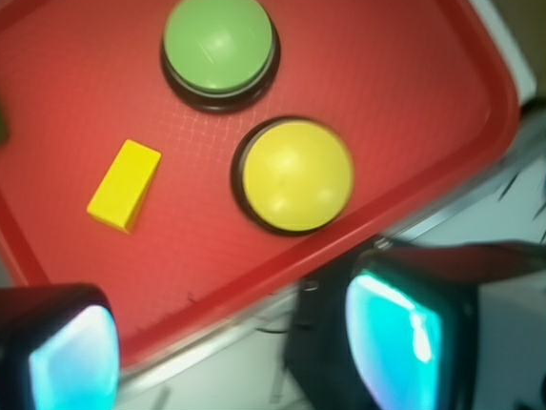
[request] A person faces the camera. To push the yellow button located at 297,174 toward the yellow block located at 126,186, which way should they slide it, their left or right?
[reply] Right
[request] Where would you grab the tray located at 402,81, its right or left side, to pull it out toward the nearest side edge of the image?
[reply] Right
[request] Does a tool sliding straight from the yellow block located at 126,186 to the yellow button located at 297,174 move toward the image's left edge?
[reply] No
